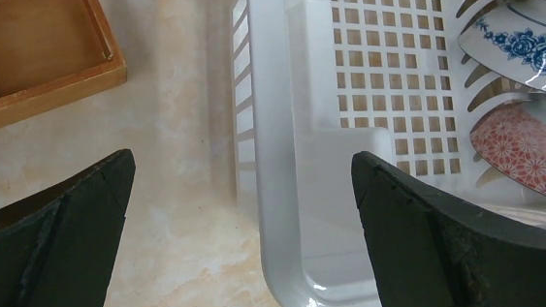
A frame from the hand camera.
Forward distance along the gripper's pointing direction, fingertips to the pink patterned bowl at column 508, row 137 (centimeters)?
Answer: 10.3 centimeters
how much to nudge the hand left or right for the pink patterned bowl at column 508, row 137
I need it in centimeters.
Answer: Right by 21.8 centimeters
